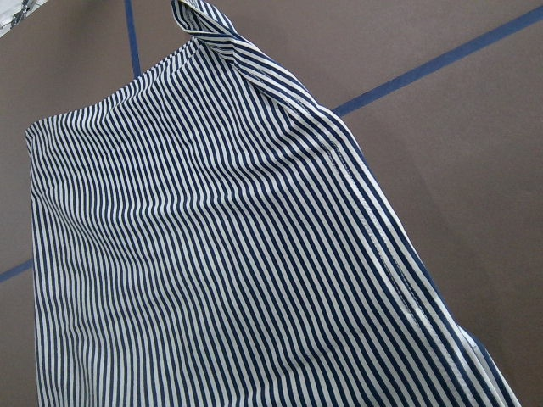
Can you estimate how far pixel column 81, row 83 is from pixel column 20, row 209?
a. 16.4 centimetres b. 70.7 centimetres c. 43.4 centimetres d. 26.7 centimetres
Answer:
a
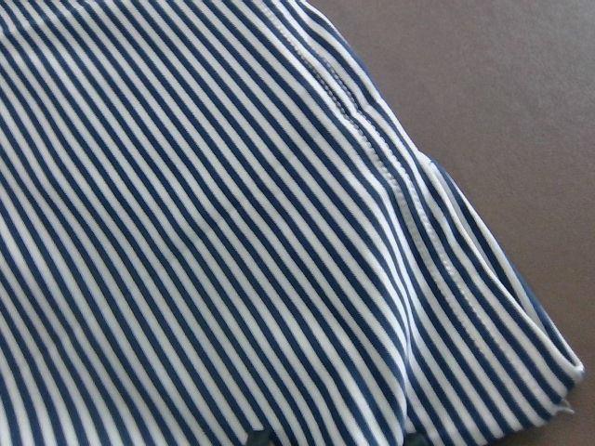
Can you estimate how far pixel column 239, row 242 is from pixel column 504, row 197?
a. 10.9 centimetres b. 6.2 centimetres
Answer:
a
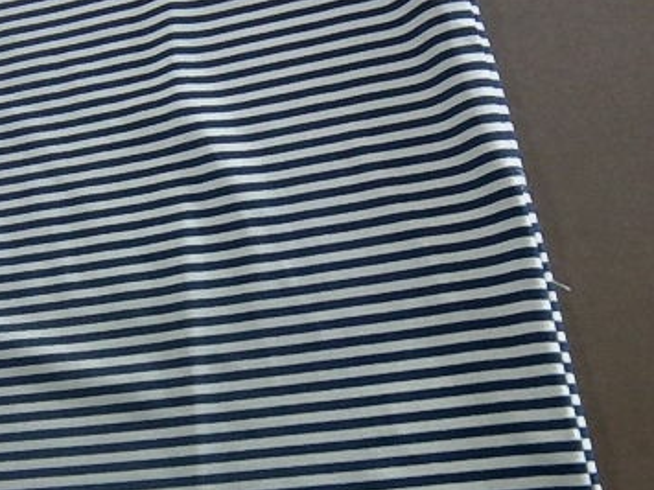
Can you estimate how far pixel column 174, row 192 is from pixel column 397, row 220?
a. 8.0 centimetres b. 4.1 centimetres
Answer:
a
